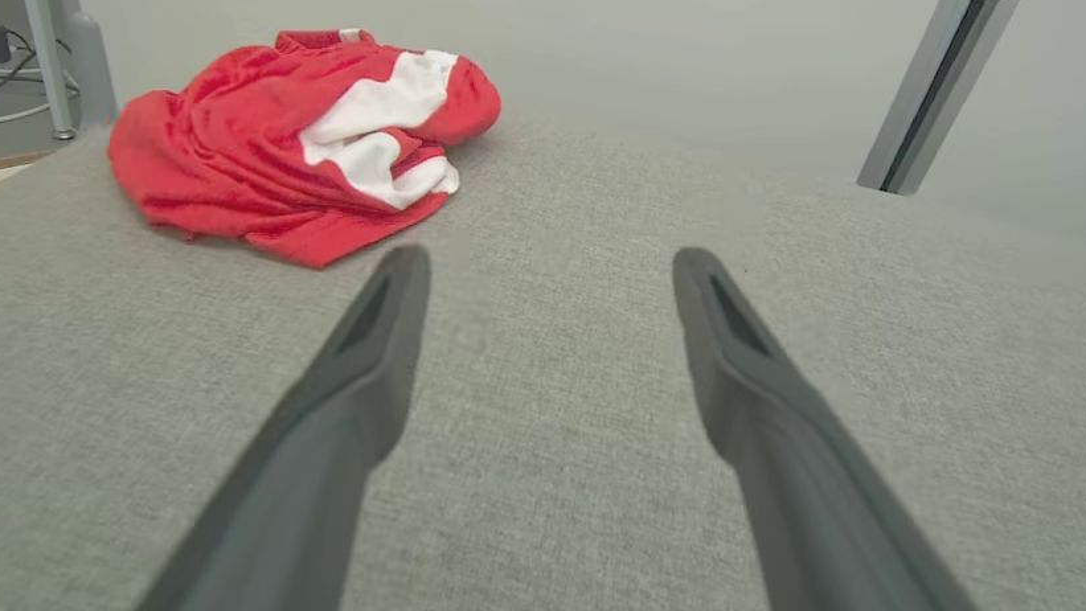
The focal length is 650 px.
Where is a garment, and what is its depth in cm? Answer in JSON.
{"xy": [285, 156], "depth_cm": 28.0}
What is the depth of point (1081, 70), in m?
0.646
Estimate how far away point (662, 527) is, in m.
0.195
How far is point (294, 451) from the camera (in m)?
0.067
